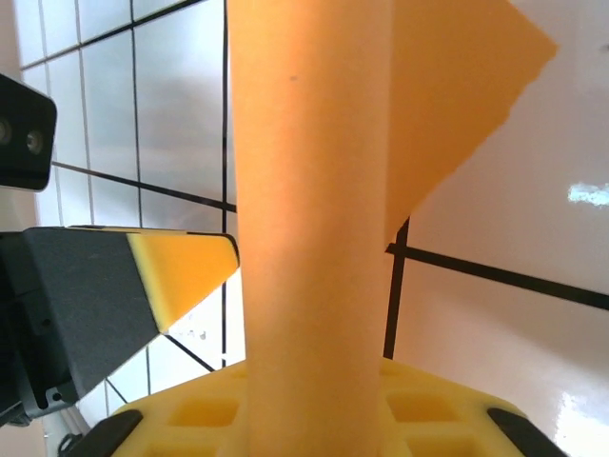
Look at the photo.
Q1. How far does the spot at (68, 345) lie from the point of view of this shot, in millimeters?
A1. 122

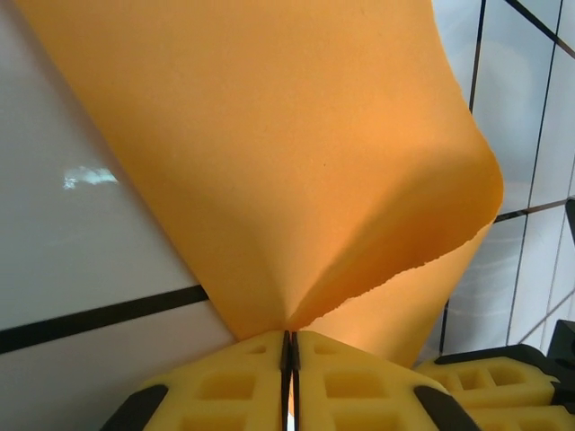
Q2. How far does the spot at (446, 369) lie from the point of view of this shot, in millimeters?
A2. 138

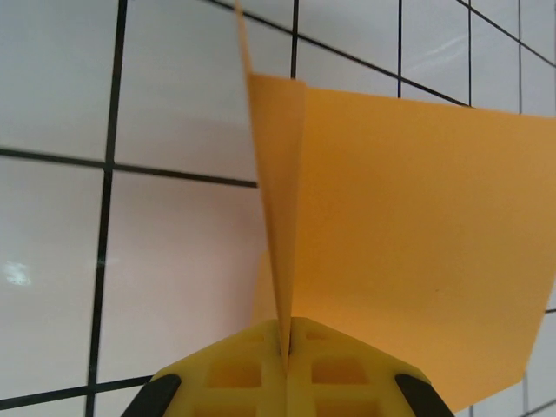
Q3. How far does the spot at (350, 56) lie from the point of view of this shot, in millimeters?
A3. 244

